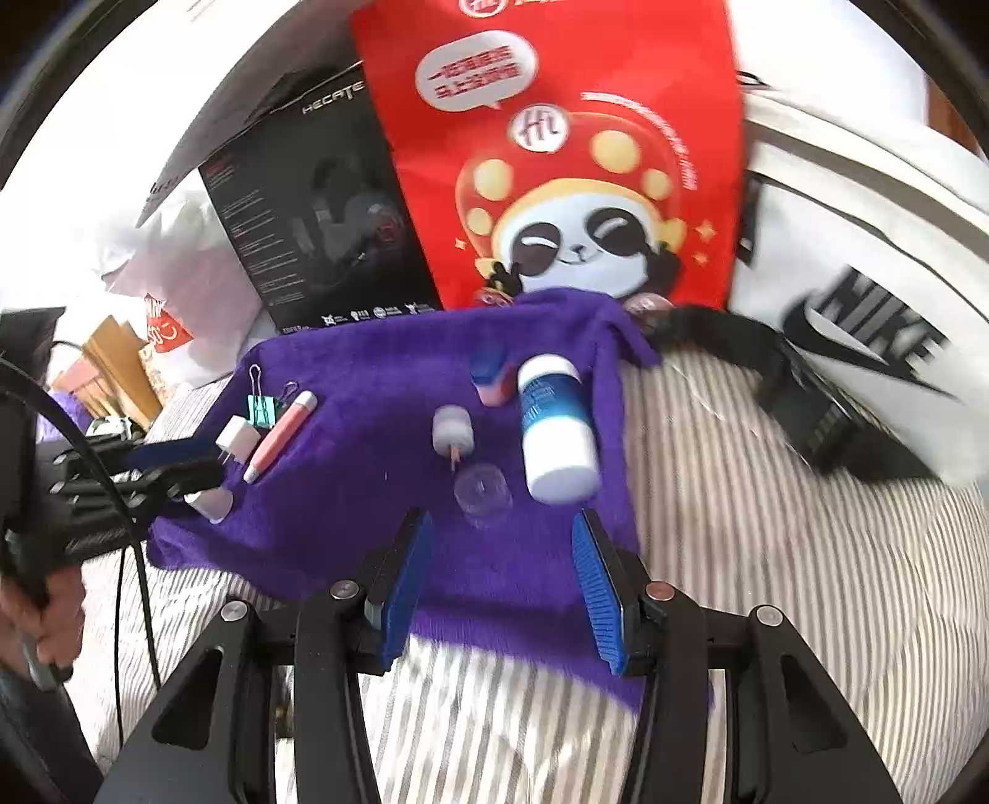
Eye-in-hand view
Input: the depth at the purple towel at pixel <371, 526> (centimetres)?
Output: It's 20.1 cm away.
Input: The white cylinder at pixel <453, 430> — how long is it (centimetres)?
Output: I make the white cylinder at pixel <453, 430> about 3.4 cm.
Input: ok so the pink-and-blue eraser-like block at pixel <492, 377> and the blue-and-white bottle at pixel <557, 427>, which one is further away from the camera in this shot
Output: That's the pink-and-blue eraser-like block.
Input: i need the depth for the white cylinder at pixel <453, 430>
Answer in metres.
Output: Estimated at 0.208 m.
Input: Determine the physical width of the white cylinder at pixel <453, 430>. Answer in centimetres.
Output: Approximately 2.4 cm.
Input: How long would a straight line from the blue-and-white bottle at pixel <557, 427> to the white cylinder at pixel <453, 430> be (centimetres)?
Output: That's roughly 6.1 cm.
